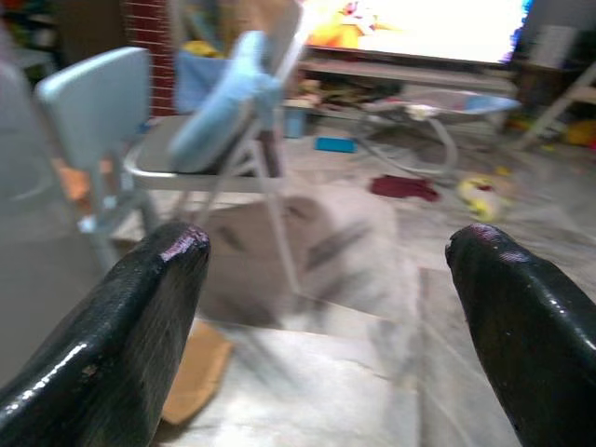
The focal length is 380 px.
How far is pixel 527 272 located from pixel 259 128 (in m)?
0.771

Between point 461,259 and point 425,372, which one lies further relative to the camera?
point 425,372

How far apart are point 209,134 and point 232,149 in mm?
77

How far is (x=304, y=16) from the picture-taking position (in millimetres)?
772

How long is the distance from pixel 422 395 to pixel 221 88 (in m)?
0.838

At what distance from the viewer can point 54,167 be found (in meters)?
0.606

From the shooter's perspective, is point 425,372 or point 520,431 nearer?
point 520,431

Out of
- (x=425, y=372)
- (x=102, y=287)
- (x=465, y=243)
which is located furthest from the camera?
(x=425, y=372)

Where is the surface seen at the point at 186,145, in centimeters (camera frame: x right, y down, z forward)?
(-23.8, -15.4, 79.8)

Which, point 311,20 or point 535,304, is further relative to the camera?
point 311,20

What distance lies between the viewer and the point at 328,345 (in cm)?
98.9

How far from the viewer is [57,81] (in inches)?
27.06

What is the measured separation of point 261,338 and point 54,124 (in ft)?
2.220

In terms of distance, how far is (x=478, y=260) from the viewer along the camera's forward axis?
86 millimetres

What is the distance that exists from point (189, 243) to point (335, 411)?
2.939ft

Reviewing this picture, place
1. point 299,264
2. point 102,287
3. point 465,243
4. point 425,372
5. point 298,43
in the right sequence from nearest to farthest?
point 102,287, point 465,243, point 298,43, point 425,372, point 299,264

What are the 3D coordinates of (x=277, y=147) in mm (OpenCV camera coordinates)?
(-55, -186, 992)

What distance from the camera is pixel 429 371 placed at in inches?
37.28

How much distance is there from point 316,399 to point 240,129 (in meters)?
0.635

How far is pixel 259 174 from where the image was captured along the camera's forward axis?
0.876 m

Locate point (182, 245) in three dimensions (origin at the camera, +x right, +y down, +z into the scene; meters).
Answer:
(-0.025, 0.006, 0.081)

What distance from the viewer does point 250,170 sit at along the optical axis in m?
0.898

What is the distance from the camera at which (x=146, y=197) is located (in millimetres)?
1081
